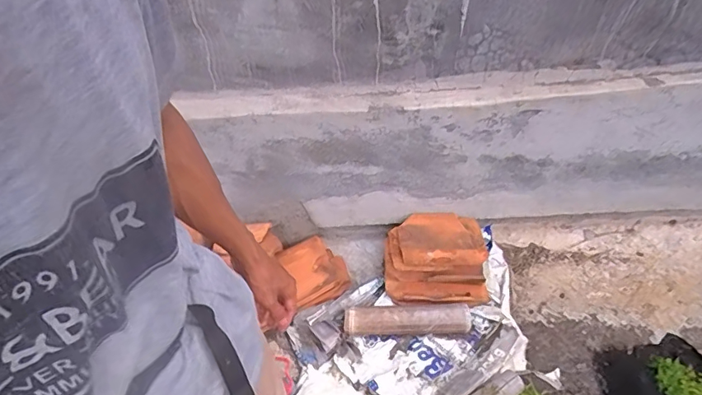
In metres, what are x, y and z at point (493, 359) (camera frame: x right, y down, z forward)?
(0.414, 0.469, 1.372)

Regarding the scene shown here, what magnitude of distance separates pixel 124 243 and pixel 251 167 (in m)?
1.071

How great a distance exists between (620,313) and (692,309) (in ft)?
0.681

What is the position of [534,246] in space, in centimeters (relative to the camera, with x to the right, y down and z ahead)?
(62.9, 16.8, 162.6)

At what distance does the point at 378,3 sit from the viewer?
105.6cm

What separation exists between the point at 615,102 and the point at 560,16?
293 mm

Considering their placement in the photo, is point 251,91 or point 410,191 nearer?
point 251,91

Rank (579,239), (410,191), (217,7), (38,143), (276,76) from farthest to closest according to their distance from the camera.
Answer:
(579,239), (410,191), (276,76), (217,7), (38,143)

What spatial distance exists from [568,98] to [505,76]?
0.178 metres

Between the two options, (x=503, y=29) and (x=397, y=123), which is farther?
(x=397, y=123)

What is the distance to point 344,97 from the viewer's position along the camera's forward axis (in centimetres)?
121.9

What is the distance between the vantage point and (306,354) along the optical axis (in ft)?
4.574

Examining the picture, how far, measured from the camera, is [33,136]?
19.7 cm

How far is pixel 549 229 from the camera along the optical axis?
1.640 m

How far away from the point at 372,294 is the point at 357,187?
0.351 m

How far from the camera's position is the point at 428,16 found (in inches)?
42.64

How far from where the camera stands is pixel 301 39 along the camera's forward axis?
1108 mm

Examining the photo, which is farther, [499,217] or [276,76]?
[499,217]

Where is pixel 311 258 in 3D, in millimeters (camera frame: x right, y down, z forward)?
(-126, 193, 1489)

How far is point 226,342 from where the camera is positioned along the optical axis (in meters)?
0.470

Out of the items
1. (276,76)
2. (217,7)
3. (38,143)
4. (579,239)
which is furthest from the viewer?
(579,239)

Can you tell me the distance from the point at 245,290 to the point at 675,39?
1.178m

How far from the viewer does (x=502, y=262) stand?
1582 mm
